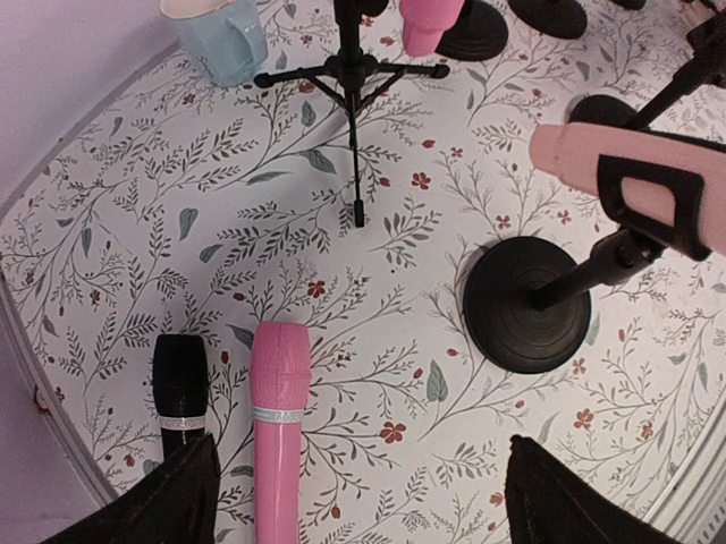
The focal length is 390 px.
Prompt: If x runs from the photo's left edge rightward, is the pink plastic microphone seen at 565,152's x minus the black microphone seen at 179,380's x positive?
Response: yes

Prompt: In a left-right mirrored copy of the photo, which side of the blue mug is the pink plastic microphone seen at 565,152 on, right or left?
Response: left

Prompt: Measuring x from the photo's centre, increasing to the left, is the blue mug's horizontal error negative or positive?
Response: positive

